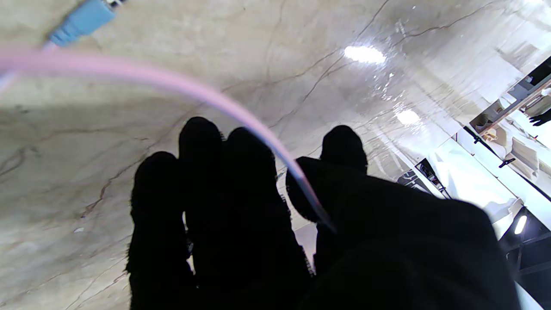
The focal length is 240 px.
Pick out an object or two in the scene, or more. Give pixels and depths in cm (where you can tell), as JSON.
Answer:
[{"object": "blue plug", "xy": [82, 19], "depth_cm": 7.1}, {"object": "cable", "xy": [241, 112]}]

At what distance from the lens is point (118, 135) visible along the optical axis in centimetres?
11.0

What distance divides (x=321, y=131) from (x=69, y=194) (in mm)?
186

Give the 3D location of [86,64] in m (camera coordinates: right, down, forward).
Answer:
(-0.066, -0.032, 0.081)

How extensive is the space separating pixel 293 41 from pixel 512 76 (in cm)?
62.0

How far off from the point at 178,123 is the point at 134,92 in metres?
0.028

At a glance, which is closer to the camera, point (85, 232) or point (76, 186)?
point (76, 186)

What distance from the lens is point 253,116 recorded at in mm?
151

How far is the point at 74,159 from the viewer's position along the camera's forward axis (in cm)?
10.7

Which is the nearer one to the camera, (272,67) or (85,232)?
(272,67)

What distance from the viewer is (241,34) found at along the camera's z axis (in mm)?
103

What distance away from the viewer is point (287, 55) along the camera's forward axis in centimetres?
12.6

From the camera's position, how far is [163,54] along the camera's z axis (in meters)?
0.092

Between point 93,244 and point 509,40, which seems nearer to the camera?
point 93,244

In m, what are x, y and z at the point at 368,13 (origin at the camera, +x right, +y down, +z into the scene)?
(0.053, -0.081, 0.134)

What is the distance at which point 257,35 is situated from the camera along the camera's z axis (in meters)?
0.107

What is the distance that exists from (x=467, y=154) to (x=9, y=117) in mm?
4847

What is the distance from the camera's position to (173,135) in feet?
0.419
